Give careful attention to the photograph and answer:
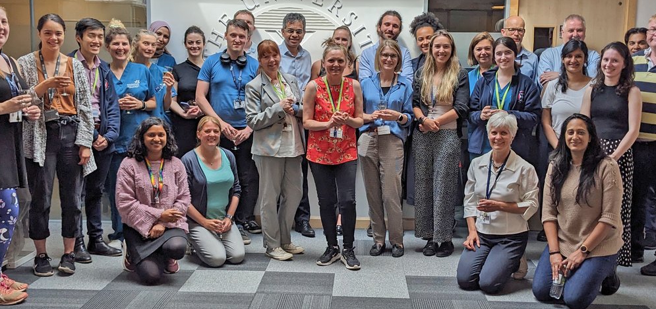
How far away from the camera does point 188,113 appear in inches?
176

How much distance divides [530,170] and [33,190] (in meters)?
2.98

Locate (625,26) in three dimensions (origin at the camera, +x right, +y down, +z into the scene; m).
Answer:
(2.50, -1.07, 5.08)

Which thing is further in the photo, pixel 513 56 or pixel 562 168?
pixel 513 56

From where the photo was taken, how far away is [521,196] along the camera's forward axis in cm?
362

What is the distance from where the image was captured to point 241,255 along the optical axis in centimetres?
404

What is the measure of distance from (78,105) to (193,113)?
36.0 inches

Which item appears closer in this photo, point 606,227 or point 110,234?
point 606,227

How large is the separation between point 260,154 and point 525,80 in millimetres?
1887

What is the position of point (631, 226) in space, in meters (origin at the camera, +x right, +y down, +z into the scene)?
(2.11, 0.50, 4.23)

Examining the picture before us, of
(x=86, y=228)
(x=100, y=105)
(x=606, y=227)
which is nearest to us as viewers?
(x=606, y=227)

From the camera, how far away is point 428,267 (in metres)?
4.03

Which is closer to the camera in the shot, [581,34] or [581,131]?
[581,131]

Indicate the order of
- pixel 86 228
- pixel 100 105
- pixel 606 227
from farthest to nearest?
pixel 86 228 → pixel 100 105 → pixel 606 227

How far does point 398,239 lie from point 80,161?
7.19ft

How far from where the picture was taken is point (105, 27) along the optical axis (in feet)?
17.1

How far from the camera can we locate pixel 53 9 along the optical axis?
5.16m

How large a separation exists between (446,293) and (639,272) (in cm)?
145

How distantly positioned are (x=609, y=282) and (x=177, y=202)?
2633 millimetres

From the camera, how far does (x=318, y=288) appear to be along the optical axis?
3.57m

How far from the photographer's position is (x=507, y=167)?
11.9 feet

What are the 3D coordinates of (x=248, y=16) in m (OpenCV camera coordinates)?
(-0.63, -1.10, 4.80)

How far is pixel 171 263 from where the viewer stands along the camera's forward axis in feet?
12.5
